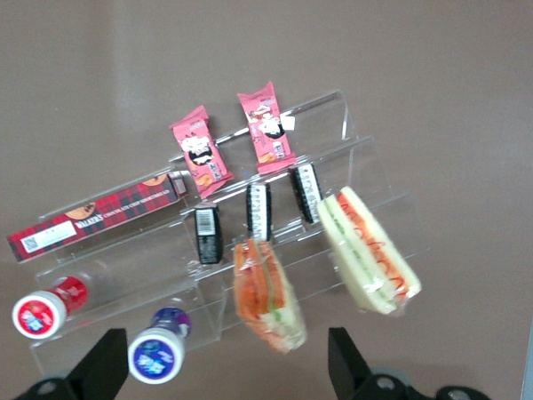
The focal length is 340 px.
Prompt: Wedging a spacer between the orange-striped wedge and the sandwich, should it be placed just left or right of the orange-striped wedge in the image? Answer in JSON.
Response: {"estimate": "right"}

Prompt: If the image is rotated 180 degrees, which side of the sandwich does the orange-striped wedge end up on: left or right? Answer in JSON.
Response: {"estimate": "right"}

